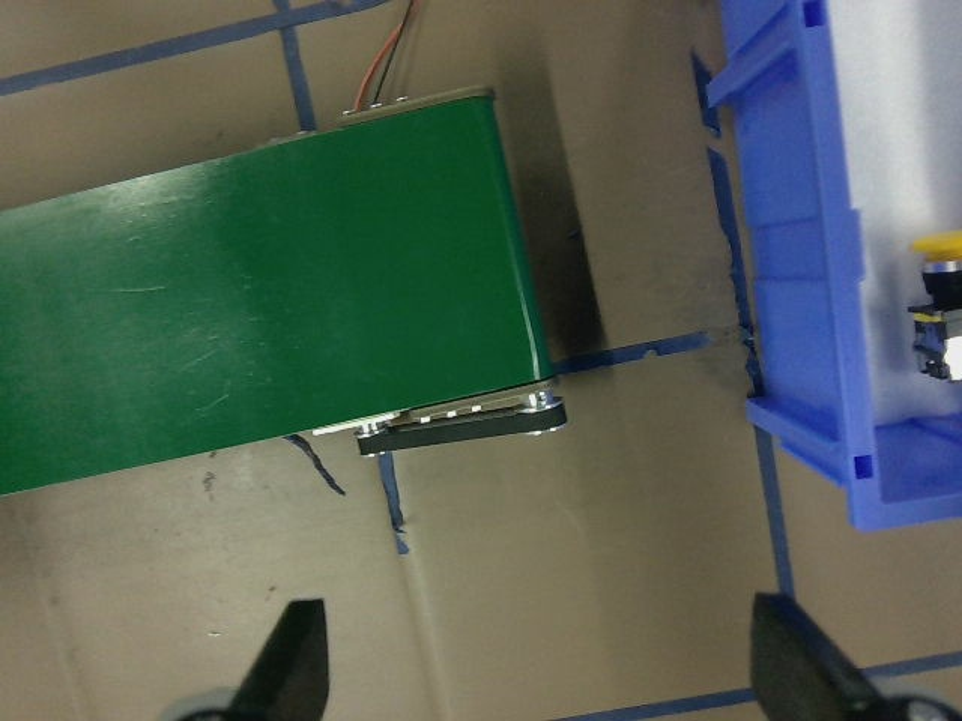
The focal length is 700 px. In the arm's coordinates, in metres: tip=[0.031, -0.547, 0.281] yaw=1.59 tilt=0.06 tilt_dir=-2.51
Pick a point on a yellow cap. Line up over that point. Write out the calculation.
Yellow cap: at (934, 247)
Spot straight below the gripper: (521, 423)
Gap right in the picture ≈ 0.222 m
Gap up in the picture ≈ 0.100 m
Picture right, in the arm's axes = (cos(yaw), sin(yaw)) = (cos(1.59), sin(1.59)) = (-0.019, 1.000)
Picture up, in the arm's axes = (-sin(yaw), cos(yaw)) = (-1.000, -0.019)
Move = gap right × picture right + gap up × picture up = 0.222 × (-0.019, 1.000) + 0.100 × (-1.000, -0.019) = (-0.104, 0.220) m
New position = tip + move = (0.031, -0.547) + (-0.104, 0.220) = (-0.073, -0.327) m
Length of the move = √((-0.104)² + 0.220²) = 0.243 m
Lined up to begin with (within 0.02 m)? 0.243 ≥ 0.02, so no
